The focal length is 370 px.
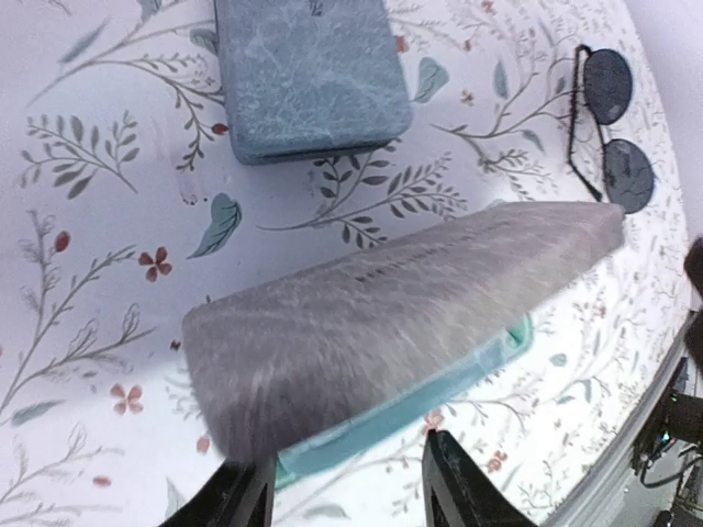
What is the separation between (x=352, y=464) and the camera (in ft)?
0.530

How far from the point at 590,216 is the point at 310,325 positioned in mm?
105

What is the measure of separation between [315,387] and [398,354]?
1.8cm

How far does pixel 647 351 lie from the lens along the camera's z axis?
31.7cm

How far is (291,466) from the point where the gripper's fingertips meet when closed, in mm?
58

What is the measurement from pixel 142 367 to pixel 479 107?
0.213m

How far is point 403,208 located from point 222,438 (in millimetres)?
134

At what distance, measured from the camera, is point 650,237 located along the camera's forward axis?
313mm

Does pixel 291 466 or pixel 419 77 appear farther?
pixel 419 77

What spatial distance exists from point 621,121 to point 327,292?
36.2 cm

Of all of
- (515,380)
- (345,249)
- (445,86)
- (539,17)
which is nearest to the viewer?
(345,249)

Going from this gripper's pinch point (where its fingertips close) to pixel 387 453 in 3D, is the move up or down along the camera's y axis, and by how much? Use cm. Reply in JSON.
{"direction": "down", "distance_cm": 4.6}

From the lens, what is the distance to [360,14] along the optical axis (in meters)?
0.123

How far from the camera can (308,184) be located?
15.2 cm

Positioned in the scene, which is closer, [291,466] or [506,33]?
[291,466]

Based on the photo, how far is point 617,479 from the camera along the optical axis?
31.0 cm

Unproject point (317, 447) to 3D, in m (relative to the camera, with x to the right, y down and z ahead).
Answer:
(-0.013, 0.079, 0.142)

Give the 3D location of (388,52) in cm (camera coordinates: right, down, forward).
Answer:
(1.5, -7.9, 12.8)

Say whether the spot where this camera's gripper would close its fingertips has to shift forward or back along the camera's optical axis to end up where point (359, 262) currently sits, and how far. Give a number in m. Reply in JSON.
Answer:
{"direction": "forward", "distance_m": 0.029}

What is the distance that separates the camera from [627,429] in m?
0.306

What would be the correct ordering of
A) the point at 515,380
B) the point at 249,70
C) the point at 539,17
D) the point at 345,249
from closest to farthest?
the point at 249,70 < the point at 345,249 < the point at 515,380 < the point at 539,17

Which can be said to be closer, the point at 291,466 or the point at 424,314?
the point at 424,314

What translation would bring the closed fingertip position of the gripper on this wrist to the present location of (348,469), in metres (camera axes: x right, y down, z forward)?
(0.000, 0.050, 0.067)

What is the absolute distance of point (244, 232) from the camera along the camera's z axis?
141mm

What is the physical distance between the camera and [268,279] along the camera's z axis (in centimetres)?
14.5

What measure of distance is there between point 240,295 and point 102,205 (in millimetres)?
63

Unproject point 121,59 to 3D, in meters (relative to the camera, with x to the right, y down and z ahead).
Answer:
(-0.091, -0.080, 0.117)
